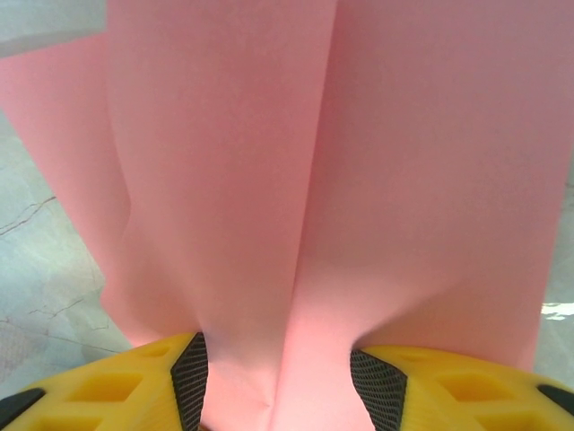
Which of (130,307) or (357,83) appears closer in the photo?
(357,83)

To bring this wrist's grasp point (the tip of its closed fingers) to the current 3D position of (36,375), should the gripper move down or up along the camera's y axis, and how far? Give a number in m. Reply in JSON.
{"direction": "down", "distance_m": 0.026}

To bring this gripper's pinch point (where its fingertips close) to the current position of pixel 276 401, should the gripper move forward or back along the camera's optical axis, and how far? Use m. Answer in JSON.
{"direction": "forward", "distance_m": 0.018}

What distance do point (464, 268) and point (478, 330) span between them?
0.048 feet

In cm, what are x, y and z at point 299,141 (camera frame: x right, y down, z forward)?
(0.3, -1.6, 7.5)

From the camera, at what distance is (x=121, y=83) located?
75 mm

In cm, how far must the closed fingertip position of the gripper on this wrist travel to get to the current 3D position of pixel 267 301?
1.4

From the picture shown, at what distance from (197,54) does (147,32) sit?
1.0cm

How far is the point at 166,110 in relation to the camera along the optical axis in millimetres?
77

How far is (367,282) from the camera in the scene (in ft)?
0.278

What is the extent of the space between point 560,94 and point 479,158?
0.052ft

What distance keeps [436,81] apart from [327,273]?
0.049 meters

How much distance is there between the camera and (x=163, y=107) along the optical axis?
0.250ft

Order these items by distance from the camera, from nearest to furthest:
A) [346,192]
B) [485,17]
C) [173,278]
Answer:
[485,17]
[346,192]
[173,278]

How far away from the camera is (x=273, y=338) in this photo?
0.100 metres

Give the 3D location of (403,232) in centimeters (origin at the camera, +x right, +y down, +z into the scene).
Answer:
(2.7, 0.3, 7.9)

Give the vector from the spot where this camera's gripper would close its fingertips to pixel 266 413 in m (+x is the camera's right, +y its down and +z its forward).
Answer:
(-0.007, 0.029, 0.021)

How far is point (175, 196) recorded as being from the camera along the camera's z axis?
8.7 cm

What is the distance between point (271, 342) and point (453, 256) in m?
0.054

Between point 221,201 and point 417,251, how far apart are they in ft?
0.154

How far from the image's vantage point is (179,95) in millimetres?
74

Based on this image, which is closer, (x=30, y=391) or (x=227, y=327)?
(x=30, y=391)

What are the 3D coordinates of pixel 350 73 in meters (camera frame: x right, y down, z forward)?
(0.013, -0.027, 0.066)

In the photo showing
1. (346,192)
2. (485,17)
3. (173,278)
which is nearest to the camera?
(485,17)

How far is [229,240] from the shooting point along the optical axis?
0.293 ft

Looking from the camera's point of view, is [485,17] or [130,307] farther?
[130,307]

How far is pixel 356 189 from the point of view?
77mm
